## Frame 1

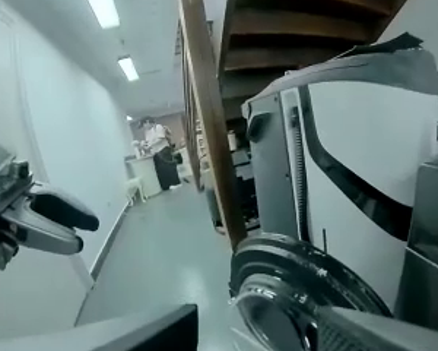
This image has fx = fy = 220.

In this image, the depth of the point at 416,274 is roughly 23 centimeters.
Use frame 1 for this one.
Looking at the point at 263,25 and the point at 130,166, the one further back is the point at 130,166.
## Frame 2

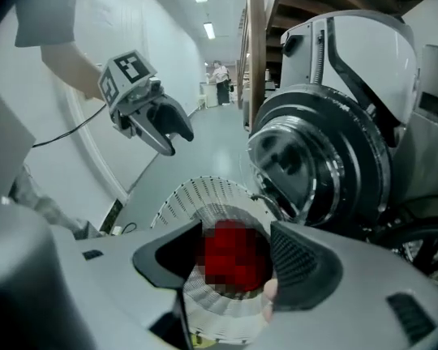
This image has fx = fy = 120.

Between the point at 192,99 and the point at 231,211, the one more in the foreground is the point at 231,211.
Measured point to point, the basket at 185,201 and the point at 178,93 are 247 centimeters apart.
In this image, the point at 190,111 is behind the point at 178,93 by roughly 66 centimeters.
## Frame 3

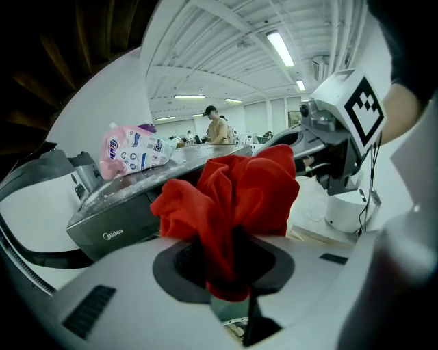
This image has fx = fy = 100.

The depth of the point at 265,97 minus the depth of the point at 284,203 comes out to 395 centimeters.
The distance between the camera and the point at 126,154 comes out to 26 centimeters.
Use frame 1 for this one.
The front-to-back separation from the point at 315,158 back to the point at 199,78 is 84 centimeters.
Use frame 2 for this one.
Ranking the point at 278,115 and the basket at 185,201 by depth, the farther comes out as the basket at 185,201.
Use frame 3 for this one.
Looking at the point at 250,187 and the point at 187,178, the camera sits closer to the point at 250,187.
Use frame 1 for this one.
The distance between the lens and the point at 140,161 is 411 centimeters.
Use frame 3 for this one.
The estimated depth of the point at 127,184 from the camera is 20 centimeters.
